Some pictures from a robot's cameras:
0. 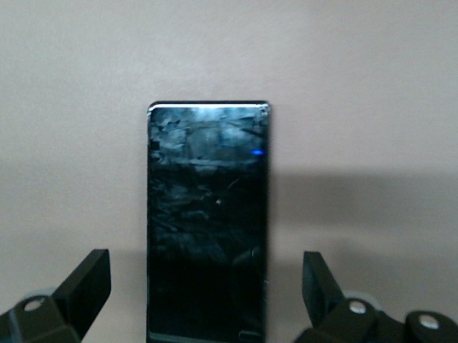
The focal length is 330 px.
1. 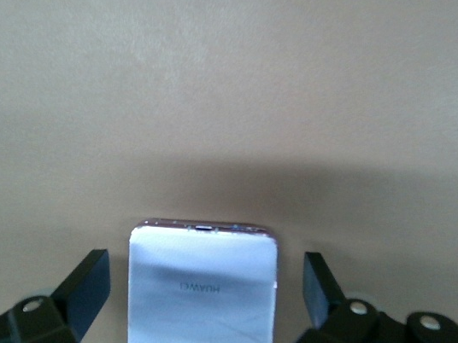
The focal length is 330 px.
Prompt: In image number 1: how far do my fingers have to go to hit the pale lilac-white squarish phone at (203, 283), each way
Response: 0.1 in to the left, then 0.5 in down, then 0.0 in forward

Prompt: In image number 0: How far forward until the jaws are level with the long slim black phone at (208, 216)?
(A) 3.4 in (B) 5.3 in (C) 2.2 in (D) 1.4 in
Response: (D) 1.4 in

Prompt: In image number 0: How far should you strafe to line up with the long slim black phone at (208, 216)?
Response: 0.1 in to the left

